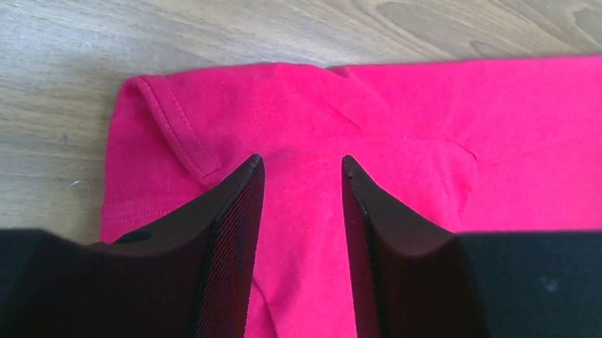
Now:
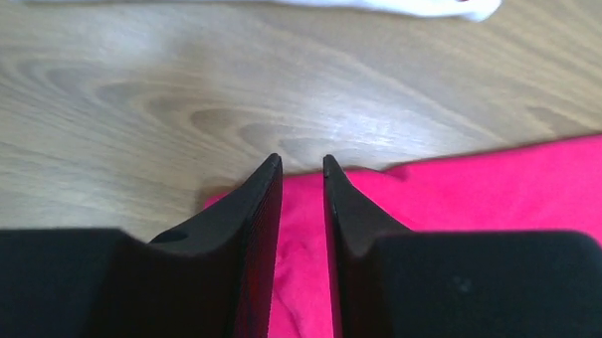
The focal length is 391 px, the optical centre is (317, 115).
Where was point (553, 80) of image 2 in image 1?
out of view
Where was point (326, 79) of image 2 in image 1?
out of view
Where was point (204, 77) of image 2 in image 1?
out of view
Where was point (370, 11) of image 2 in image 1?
out of view
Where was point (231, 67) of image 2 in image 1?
out of view
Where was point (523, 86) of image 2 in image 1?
out of view
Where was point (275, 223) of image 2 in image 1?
on the gripper
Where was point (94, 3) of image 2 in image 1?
out of view
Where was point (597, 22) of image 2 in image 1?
out of view
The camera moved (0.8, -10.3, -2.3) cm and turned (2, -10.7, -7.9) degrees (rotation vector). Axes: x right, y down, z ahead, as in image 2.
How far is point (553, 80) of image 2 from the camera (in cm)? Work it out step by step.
In image 1: out of view, so can't triangulate
Depth: about 28.5 cm
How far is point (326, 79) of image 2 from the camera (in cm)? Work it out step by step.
In image 1: out of view, so can't triangulate
Depth: about 22.6 cm
